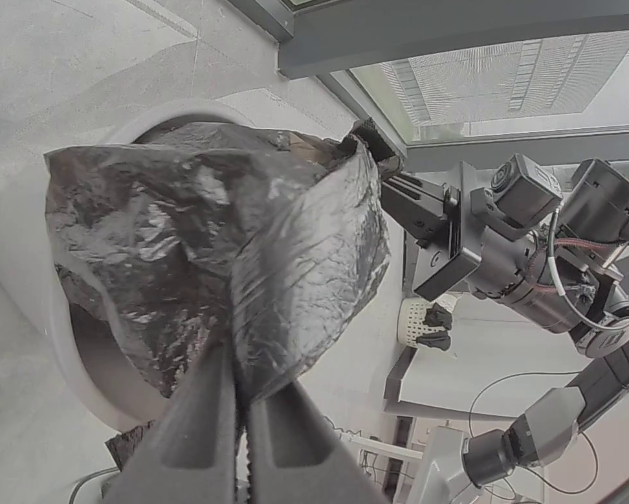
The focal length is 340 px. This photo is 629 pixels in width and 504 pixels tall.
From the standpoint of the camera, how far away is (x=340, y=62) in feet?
2.052

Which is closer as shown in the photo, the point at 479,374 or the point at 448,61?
the point at 448,61

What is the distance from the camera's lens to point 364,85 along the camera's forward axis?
1095mm

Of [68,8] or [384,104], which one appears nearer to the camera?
[68,8]

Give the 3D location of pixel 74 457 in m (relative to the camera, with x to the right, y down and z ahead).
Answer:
(-0.290, 0.294, 0.354)

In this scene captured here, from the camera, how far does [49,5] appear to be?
228 millimetres

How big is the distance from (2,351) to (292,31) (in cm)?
76.8

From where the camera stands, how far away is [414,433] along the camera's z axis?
266.1 centimetres

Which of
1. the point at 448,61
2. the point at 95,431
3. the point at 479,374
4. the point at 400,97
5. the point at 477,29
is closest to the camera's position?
the point at 95,431

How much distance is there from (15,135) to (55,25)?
0.462 ft

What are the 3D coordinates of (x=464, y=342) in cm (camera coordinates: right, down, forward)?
(89.7, 55.6, 202.1)

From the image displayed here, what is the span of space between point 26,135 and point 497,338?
235.8 cm

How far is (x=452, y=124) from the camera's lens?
1.492 m

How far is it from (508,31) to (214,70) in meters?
0.535

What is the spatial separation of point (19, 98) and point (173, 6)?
0.957 ft

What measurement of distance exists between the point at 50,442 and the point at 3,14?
0.507 metres

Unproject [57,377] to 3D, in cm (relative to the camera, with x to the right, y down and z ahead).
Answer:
(-29.0, 16.9, 32.7)

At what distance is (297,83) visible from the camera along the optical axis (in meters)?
0.769

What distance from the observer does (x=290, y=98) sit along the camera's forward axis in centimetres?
74.5

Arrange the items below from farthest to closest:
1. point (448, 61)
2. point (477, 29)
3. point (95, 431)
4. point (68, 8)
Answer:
point (448, 61) → point (477, 29) → point (95, 431) → point (68, 8)

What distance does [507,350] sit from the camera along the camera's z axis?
197.9cm

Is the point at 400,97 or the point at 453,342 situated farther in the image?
the point at 453,342

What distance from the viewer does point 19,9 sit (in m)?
0.200
